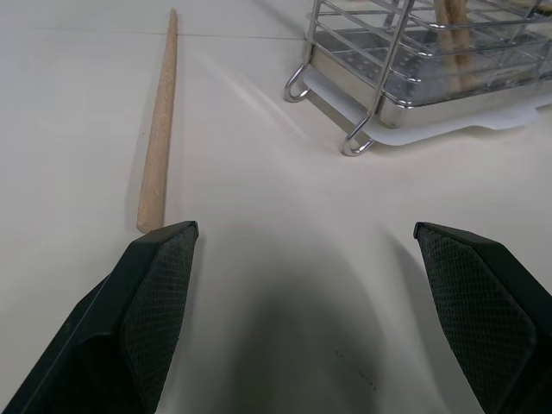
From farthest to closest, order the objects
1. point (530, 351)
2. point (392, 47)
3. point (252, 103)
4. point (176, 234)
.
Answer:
point (252, 103) > point (392, 47) > point (176, 234) > point (530, 351)

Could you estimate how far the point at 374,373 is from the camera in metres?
0.092

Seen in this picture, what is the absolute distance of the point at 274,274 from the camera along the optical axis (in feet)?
0.365

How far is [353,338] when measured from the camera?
9.8 centimetres

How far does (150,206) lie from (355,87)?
104mm

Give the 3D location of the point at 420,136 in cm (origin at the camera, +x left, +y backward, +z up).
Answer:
(-6.9, -16.2, 3.4)

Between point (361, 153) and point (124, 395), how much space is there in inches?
5.49

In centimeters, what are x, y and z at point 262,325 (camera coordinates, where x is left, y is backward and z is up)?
(0.4, -9.9, -3.4)

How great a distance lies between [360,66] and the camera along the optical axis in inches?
6.19

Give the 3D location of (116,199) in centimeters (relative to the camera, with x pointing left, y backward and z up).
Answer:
(6.0, -12.7, 0.3)

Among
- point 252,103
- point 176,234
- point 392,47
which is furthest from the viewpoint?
point 252,103

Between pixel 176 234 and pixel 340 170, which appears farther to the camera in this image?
pixel 340 170

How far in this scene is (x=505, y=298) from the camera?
6.3 cm

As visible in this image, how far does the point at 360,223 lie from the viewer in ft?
0.435

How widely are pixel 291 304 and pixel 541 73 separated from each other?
0.208 metres

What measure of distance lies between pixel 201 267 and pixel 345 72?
0.111 metres

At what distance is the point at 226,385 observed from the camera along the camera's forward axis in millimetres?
86

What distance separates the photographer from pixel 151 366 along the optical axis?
0.218 feet

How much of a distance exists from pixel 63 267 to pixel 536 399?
121 mm

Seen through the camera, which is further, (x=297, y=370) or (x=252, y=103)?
(x=252, y=103)

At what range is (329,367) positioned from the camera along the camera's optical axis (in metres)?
0.093

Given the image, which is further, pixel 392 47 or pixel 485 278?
pixel 392 47

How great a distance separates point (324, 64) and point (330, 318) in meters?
0.123
